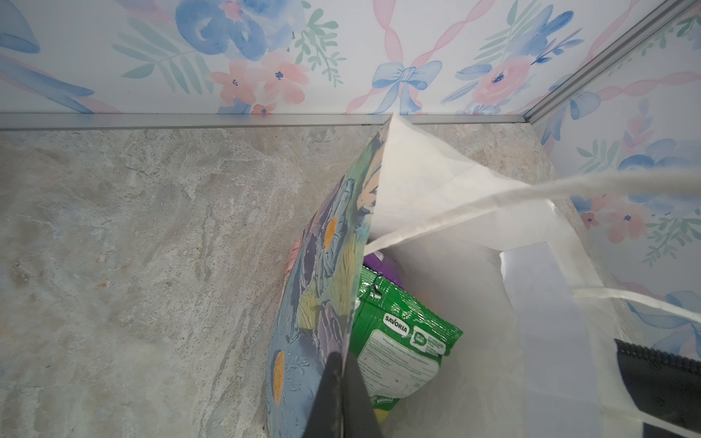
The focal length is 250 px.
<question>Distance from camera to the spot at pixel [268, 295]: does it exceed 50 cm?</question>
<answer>No</answer>
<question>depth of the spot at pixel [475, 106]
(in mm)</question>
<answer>620 mm</answer>
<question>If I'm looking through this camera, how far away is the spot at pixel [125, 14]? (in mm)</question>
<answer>265 mm</answer>
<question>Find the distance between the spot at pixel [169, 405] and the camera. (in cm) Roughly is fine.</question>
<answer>26 cm</answer>
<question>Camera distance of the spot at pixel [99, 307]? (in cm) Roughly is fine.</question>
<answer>27 cm</answer>
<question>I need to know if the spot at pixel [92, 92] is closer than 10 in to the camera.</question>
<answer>No</answer>
